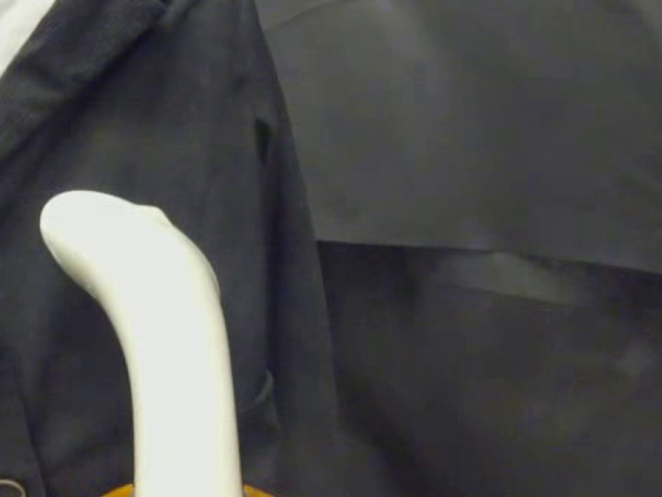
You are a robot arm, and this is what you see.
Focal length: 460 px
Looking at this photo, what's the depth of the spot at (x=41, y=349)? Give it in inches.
Somewhere near 7.7 inches.
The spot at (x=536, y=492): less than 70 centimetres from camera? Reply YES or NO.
YES
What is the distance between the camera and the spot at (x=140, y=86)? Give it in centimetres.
It's roughly 23.7 centimetres from the lens.
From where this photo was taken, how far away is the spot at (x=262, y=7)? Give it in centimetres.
About 69.3 centimetres from the camera.
